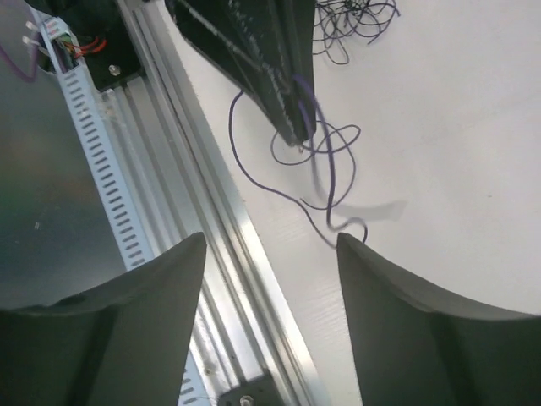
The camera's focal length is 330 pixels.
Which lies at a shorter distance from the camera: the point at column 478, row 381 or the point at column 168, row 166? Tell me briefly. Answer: The closer one is the point at column 478, row 381.
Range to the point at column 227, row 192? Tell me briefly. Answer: I'd say 41.0 centimetres.
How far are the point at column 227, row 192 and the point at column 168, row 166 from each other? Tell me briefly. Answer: Close to 8.5 centimetres.
